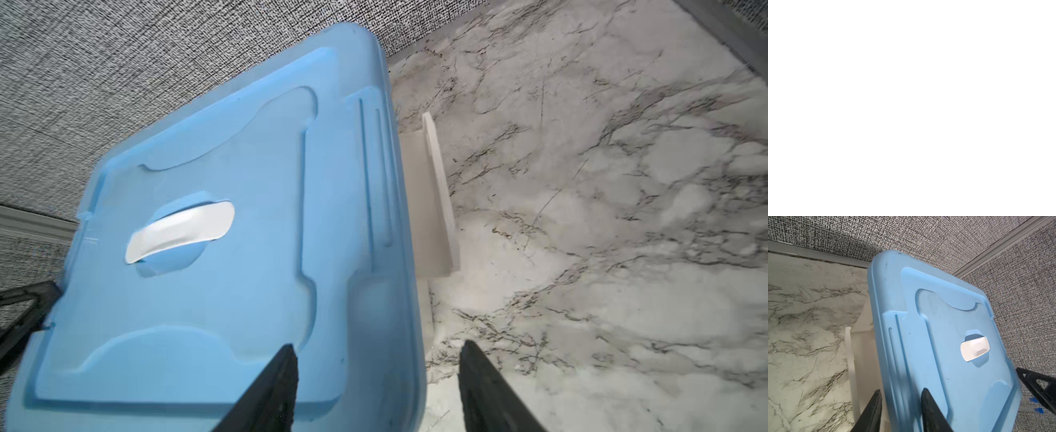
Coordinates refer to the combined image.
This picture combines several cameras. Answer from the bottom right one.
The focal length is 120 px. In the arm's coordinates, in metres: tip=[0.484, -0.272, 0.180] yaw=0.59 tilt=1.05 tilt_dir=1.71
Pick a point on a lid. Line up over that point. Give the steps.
Lid: pixel (947, 331)
Where the gripper would land: (900, 396)
Offset right in the picture ~ 0.074 m
Offset up in the picture ~ 0.067 m
Picture right, in the arm's axes = (cos(yaw), sin(yaw)) = (cos(0.59), sin(0.59)) = (0.831, 0.556)
Picture up, in the arm's axes = (-sin(yaw), cos(yaw)) = (-0.556, 0.831)
Move = offset right * picture right + offset up * picture up = 0.074 * (0.831, 0.556) + 0.067 * (-0.556, 0.831) = (0.024, 0.097) m
Target = tip + move = (0.484, -0.272) + (0.024, 0.097) = (0.508, -0.175) m
Distance to move = sqrt(0.024**2 + 0.097**2) = 0.100 m
Lined up to begin with (within 0.02 m)? 0.100 >= 0.02, so no
